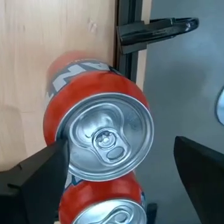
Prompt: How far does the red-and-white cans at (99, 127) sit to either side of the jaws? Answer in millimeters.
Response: Left: 10 mm

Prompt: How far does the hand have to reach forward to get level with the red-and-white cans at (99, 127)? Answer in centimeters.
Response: Roughly 1.3 cm

